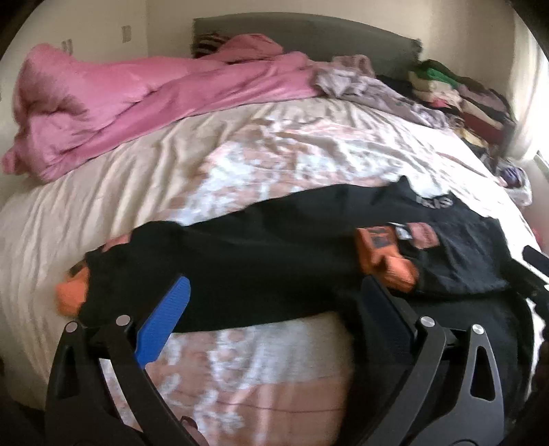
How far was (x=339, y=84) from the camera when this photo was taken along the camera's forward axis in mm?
752

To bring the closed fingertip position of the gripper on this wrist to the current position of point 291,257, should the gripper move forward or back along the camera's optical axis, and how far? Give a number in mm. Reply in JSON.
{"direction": "forward", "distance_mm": 80}

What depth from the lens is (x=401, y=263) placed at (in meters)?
0.187

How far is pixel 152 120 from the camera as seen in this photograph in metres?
0.514

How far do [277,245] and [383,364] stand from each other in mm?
159

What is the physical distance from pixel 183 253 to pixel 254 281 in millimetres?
78

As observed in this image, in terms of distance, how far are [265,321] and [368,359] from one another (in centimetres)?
9.9

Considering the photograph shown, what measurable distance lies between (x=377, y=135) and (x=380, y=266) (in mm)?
445

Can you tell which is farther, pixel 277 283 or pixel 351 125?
pixel 351 125

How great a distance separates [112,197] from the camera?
0.295 meters

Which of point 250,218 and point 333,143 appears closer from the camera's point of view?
point 250,218

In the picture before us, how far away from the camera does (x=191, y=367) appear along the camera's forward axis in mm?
134

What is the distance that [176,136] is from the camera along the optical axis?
0.471 m

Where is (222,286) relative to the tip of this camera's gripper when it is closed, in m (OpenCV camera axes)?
(-0.047, 0.028, 0.055)

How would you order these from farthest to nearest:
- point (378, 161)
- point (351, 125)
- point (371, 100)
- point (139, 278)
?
point (371, 100), point (351, 125), point (378, 161), point (139, 278)

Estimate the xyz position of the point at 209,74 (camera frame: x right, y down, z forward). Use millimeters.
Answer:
(-234, -528, 616)

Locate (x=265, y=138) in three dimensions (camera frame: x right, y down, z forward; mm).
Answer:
(-17, -164, 412)

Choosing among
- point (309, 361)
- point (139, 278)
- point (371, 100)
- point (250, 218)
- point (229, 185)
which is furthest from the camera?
point (371, 100)

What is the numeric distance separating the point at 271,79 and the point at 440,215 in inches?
28.36

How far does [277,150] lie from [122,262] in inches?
12.69

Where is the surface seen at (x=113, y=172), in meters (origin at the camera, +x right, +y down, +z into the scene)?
(-0.351, -0.101, 0.355)

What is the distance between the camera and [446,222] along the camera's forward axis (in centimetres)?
25.8

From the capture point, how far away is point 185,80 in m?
0.581

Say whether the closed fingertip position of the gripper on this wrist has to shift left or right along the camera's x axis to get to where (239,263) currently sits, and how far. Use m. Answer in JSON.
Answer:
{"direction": "left", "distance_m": 0.033}

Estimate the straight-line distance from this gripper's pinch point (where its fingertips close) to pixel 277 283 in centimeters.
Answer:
6.7

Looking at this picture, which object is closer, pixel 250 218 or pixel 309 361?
pixel 309 361

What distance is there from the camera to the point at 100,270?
0.169 m
